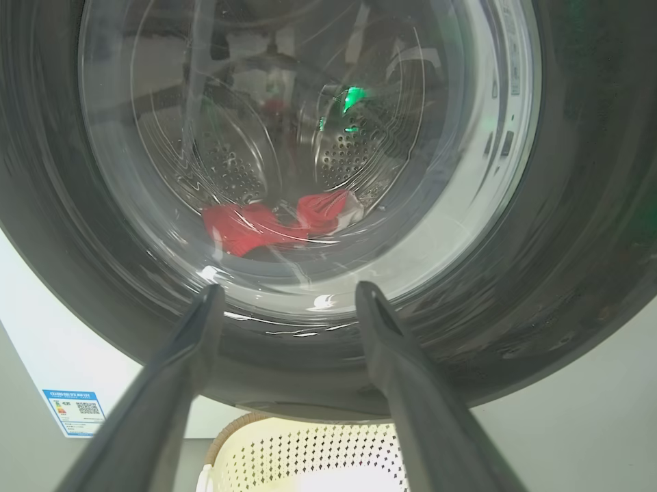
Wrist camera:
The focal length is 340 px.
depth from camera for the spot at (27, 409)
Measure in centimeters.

about 46.3 cm

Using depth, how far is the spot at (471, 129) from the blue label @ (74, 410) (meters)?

about 0.550 m

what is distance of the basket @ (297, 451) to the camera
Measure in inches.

about 16.7 in

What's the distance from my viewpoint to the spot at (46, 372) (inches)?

about 13.8 in

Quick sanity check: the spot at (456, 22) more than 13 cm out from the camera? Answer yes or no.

yes

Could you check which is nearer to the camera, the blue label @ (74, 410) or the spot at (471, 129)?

the spot at (471, 129)

